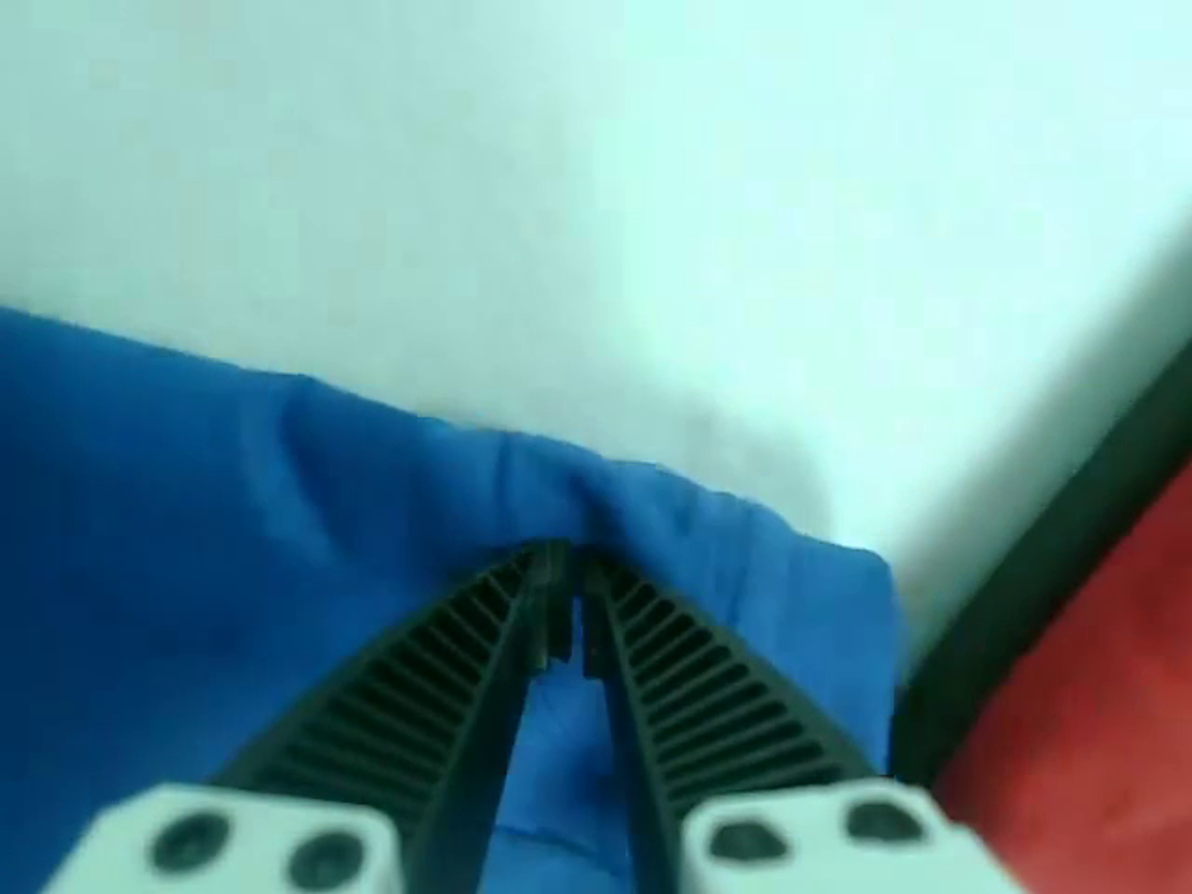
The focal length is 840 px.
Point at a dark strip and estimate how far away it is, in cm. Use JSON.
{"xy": [1043, 596], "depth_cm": 13.4}
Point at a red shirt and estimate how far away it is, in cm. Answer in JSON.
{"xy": [1097, 745], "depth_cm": 11.6}
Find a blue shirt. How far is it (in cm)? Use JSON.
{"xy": [185, 557], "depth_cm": 13.0}
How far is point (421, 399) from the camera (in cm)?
13.6
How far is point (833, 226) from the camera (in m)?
0.133
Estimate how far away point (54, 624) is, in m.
0.130
